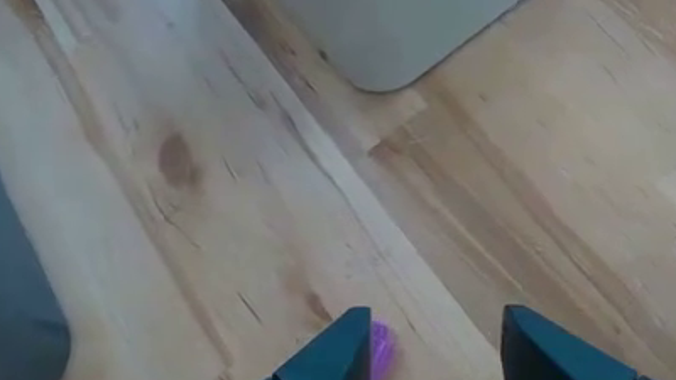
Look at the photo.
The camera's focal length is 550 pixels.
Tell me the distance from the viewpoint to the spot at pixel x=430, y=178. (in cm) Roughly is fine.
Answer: Roughly 23 cm.
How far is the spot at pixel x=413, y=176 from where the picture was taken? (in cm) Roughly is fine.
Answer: Roughly 23 cm.
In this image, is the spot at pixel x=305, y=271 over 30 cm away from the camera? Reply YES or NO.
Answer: NO.
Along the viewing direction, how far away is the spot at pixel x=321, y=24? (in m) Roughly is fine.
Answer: Roughly 0.21 m.
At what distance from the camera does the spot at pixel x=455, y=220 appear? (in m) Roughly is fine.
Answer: Roughly 0.22 m.
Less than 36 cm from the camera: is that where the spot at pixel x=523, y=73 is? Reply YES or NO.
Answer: YES.
